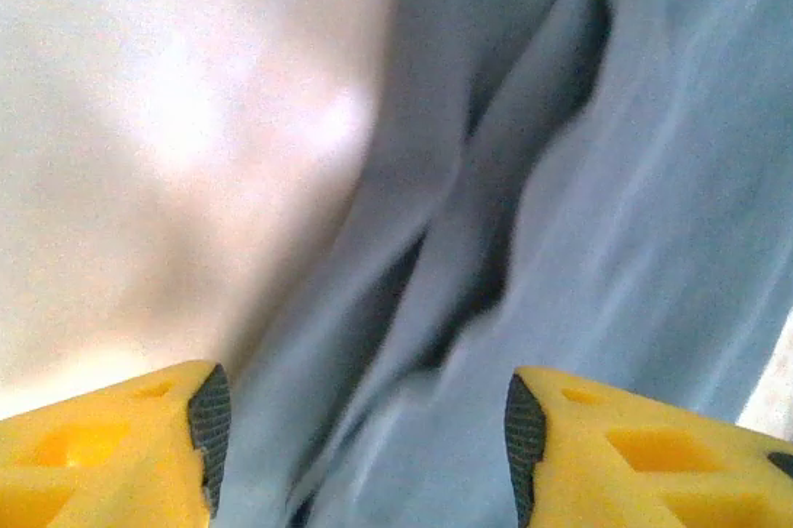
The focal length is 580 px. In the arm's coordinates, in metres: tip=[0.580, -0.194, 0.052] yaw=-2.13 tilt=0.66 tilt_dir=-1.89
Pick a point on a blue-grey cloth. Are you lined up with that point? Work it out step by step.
Blue-grey cloth: at (597, 194)
Going straight down, the gripper lands at: (282, 319)
Error right in the image ≈ 0.098 m
Error up in the image ≈ 0.009 m
Image right, in the arm's axes = (cos(yaw), sin(yaw)) = (cos(-2.13), sin(-2.13)) = (-0.531, -0.848)
Image up, in the arm's axes = (-sin(yaw), cos(yaw)) = (0.848, -0.531)
Move = error right * image right + error up * image up = 0.098 * (-0.531, -0.848) + 0.009 * (0.848, -0.531) = (-0.044, -0.088) m
Target = tip + move = (0.580, -0.194) + (-0.044, -0.088) = (0.536, -0.282) m
Length of the move = sqrt((-0.044)^2 + (-0.088)^2) = 0.098 m
Lined up (within 0.02 m)? 0.098 >= 0.02, so no
